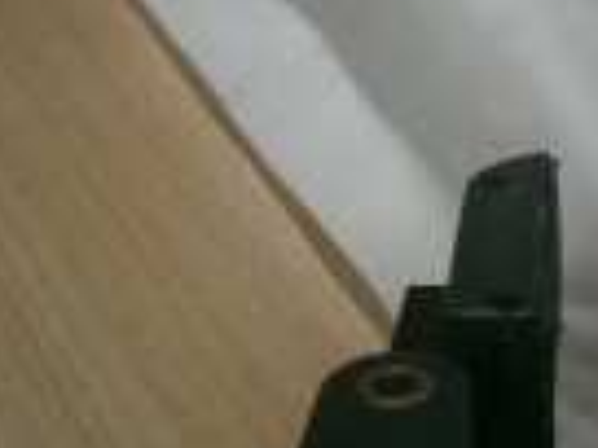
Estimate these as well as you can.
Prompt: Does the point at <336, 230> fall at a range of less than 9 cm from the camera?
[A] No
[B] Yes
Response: A

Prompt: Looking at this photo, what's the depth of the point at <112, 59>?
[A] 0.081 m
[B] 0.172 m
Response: B

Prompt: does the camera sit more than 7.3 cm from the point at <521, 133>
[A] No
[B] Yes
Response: B

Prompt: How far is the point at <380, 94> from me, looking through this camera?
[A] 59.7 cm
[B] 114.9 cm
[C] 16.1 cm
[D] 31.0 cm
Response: C

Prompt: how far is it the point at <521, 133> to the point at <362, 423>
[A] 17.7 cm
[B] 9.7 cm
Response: B

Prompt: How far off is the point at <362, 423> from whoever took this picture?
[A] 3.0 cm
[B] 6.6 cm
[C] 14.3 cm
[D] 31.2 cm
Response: B

